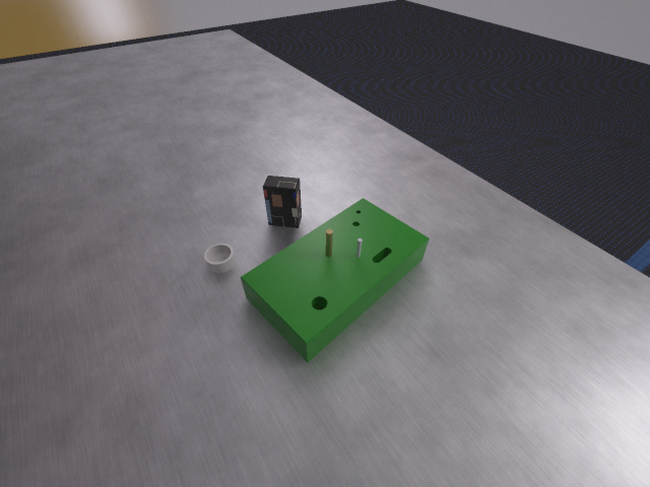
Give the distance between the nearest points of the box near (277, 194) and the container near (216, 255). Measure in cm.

6.0

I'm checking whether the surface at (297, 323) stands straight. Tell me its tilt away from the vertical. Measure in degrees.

89

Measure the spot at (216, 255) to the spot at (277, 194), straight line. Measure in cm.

9.6

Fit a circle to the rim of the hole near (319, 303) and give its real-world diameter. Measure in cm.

1.4

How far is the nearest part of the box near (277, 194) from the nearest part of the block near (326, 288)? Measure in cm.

4.1

